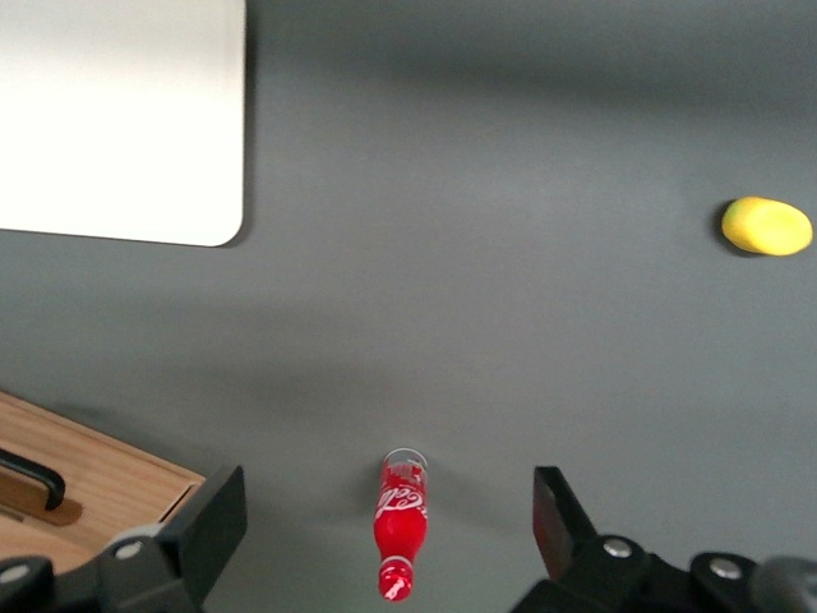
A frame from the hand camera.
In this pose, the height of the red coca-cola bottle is 7.5 inches.
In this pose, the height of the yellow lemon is 1.7 inches.
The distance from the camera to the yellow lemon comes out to 18.8 inches.
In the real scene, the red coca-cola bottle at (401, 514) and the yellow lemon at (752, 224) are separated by 17.4 inches, point to point.
